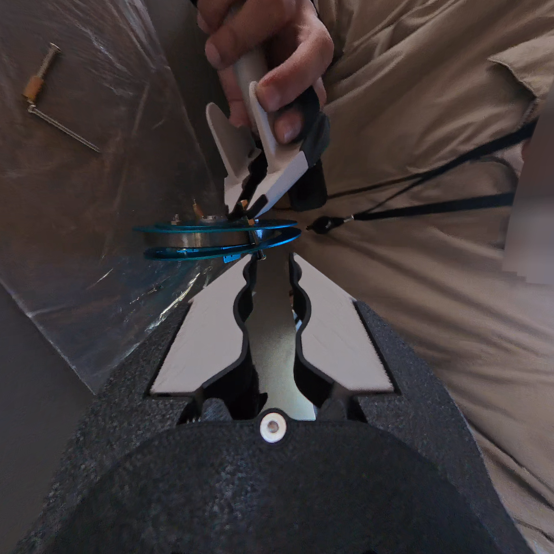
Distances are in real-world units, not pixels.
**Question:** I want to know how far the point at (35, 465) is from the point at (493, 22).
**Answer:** 51.3 centimetres

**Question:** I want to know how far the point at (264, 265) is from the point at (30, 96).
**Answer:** 23.6 centimetres

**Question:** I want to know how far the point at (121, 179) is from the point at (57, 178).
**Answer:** 3.8 centimetres

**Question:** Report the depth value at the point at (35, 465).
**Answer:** 14.6 centimetres

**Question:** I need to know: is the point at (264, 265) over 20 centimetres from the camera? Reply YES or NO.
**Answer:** YES

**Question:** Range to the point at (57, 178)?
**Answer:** 15.2 centimetres

